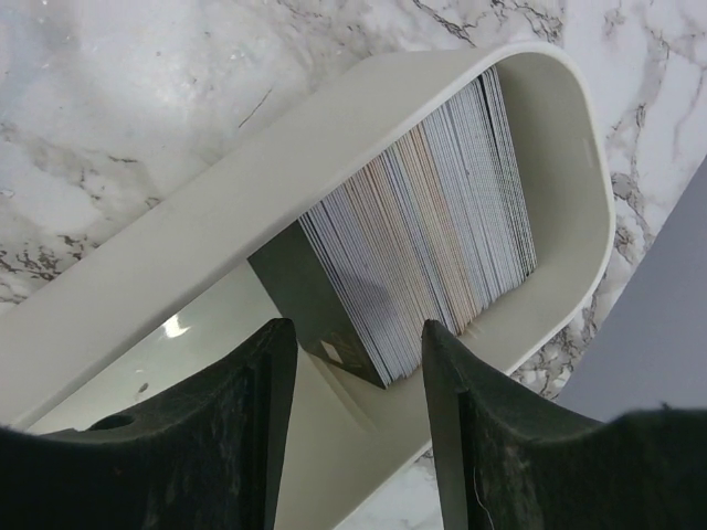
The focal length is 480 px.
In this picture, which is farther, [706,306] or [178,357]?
[706,306]

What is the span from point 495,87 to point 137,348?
16.0 cm

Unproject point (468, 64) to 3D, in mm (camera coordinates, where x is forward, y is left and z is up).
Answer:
(125, -30, 53)

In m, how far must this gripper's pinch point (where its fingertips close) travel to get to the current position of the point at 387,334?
0.02

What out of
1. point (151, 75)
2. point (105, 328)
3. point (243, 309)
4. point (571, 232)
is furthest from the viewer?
point (243, 309)

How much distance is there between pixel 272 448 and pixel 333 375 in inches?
3.32

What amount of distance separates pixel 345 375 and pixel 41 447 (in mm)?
157

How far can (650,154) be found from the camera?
0.938 ft

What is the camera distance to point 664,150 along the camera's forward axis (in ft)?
0.96

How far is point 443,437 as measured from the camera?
0.10 m

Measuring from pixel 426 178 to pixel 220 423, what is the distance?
0.343ft

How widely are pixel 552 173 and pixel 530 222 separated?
0.03 meters

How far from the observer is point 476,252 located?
17.7cm

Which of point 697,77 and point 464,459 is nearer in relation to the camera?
point 464,459

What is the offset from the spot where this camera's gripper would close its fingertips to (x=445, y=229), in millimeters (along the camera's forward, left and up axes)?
(18, -31, 32)

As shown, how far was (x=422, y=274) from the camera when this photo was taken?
0.17m

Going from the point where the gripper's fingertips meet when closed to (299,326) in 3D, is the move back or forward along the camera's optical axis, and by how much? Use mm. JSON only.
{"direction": "forward", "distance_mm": 52}

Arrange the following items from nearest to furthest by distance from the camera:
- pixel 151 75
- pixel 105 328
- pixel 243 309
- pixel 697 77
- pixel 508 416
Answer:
pixel 508 416, pixel 105 328, pixel 151 75, pixel 243 309, pixel 697 77

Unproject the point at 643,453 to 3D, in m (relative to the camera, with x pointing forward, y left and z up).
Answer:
(0.032, -0.020, -0.013)

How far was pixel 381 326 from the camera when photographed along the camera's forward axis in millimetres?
166

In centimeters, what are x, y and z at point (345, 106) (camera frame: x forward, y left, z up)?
(15.1, 0.3, 5.0)

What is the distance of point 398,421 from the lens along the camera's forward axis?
171mm

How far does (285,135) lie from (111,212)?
0.07m

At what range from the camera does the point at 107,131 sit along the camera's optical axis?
0.16 metres

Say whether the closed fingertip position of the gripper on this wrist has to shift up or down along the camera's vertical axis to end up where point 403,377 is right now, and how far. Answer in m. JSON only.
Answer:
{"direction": "down", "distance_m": 0.022}

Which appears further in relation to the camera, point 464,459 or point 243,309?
point 243,309

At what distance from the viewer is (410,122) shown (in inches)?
4.74
